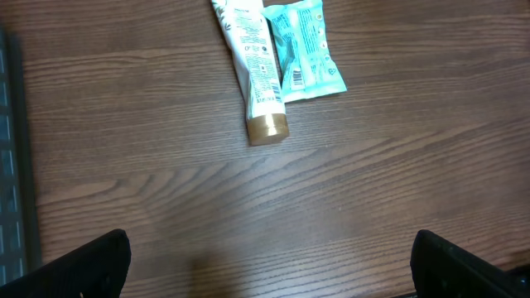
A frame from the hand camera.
Are my finger tips less than 12 centimetres off from the green packet? (yes/no) Answer: no
Are my finger tips less than 70 centimetres off from the tube seen at 242,20? (yes/no) Answer: yes
